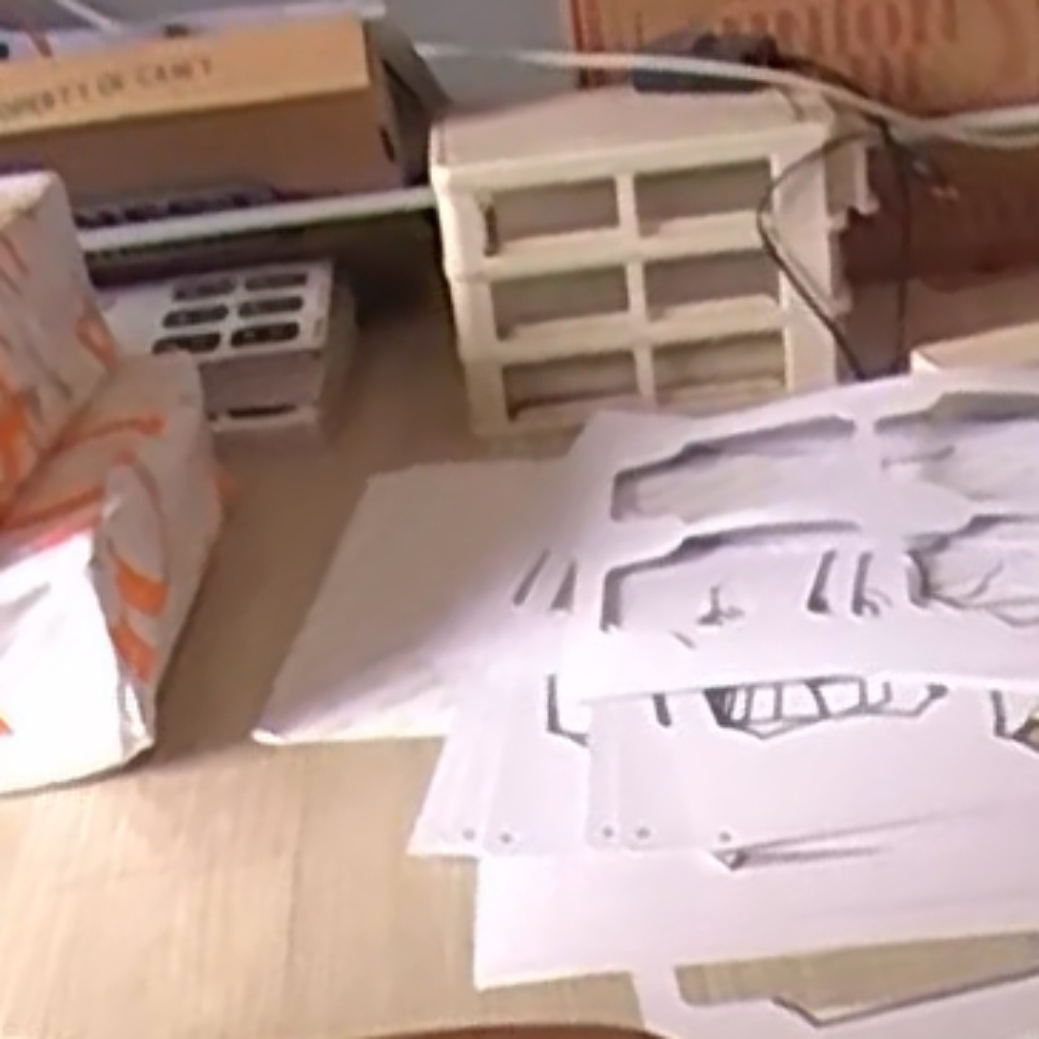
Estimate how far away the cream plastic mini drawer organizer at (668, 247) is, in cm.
123.4
